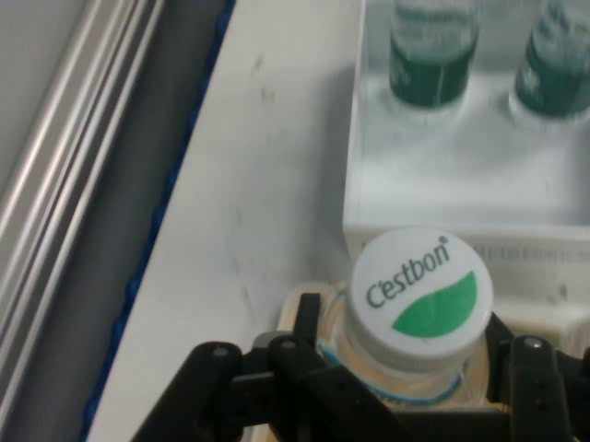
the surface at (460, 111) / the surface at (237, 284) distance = 22.9 centimeters
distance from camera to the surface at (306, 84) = 49.4 centimeters
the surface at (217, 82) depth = 51.1 centimeters
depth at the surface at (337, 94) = 48.5 centimeters
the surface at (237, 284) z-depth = 44.0 centimeters
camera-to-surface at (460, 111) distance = 45.9 centimeters
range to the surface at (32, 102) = 52.3 centimeters
